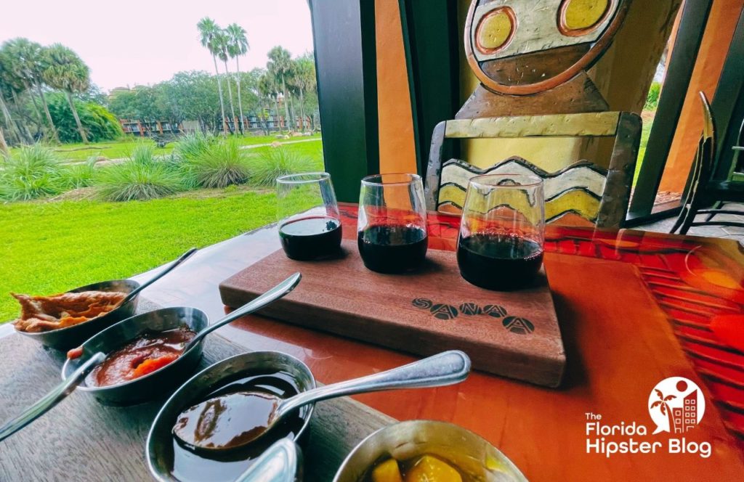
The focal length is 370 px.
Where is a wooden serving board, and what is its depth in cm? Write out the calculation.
Pixel: (415, 311)
Opposite edges: (228, 278), (561, 343)
Apparent size = sqrt((561 - 228)^2 + (343 - 278)^2) = 339 px
True size ≈ 23.7 cm
Depth = focal length * true size / apparent size = 370 * 23.7 / 339 = 25.9 cm
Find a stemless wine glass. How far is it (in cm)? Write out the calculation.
Pixel: (502, 231)
Opposite edges: (493, 289), (509, 174)
Apparent size = sqrt((509 - 493)^2 + (289 - 174)^2) = 116 px
True size ≈ 8.6 cm
Depth = focal length * true size / apparent size = 370 * 8.6 / 116 = 27.4 cm
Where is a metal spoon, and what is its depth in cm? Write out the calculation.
Pixel: (274, 409)
Opposite edges: (174, 433), (468, 361)
Apparent size = sqrt((468 - 174)^2 + (433 - 361)^2) = 303 px
True size ≈ 14.9 cm
Depth = focal length * true size / apparent size = 370 * 14.9 / 303 = 18.2 cm
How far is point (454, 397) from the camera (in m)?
0.213
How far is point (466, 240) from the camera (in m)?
0.290
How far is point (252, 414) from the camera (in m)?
0.189
